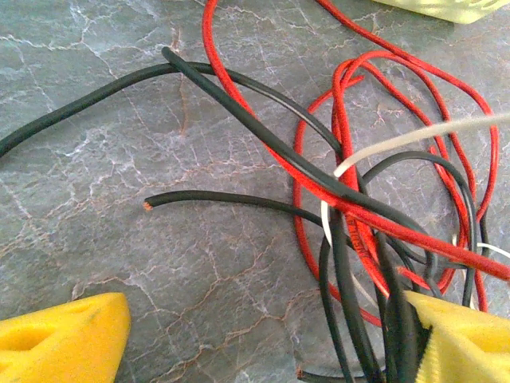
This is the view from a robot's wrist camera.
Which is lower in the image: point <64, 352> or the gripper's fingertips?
In the image, point <64, 352> appears lower than the gripper's fingertips.

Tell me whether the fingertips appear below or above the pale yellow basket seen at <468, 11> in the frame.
The fingertips appear below the pale yellow basket seen at <468, 11> in the frame.

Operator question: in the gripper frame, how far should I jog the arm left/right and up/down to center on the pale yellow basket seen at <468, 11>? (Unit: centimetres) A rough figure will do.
In the gripper's frame, pointing the fingers straight at the pale yellow basket seen at <468, 11> calls for a shift of 14 cm to the right and 9 cm up.

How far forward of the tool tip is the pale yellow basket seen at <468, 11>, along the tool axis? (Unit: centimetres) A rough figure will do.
About 16 cm along the axis.

